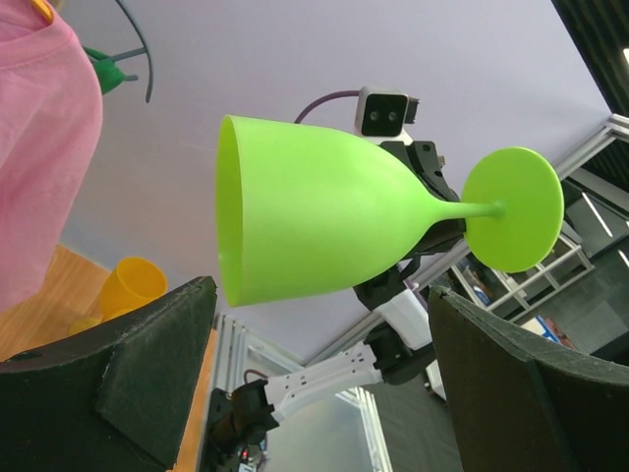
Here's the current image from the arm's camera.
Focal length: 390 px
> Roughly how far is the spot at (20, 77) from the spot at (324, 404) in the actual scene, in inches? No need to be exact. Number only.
37
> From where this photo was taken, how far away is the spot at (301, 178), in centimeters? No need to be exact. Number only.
14
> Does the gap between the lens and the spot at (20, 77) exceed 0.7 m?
No.
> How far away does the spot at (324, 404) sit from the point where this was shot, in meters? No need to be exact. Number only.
1.02
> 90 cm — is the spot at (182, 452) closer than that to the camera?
Yes.
